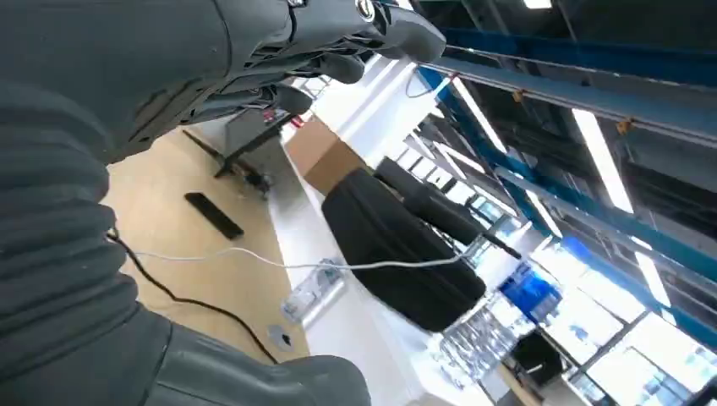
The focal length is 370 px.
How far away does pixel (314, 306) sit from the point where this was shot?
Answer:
0.777 m
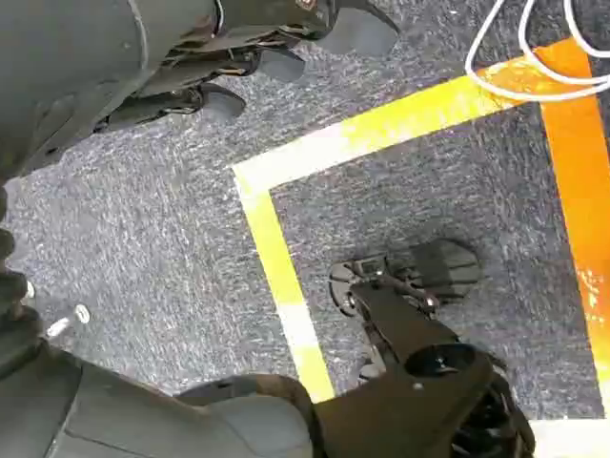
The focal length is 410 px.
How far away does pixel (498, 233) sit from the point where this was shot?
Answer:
0.617 m
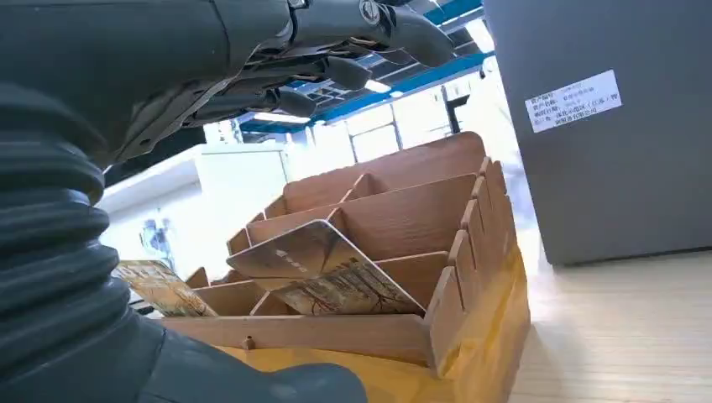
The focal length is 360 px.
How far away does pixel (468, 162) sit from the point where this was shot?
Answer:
0.264 m
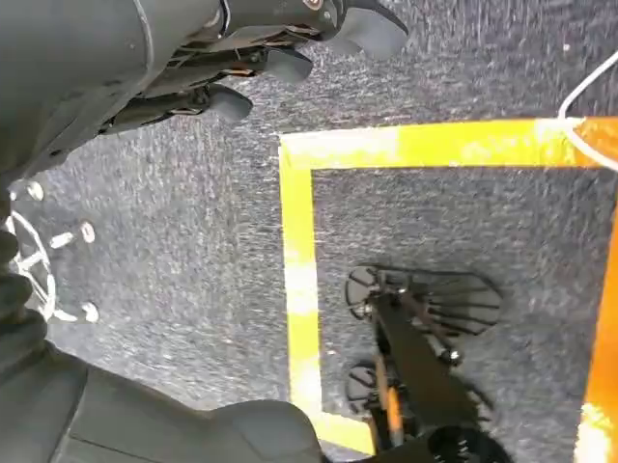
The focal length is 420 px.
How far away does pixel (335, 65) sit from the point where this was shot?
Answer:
0.675 m
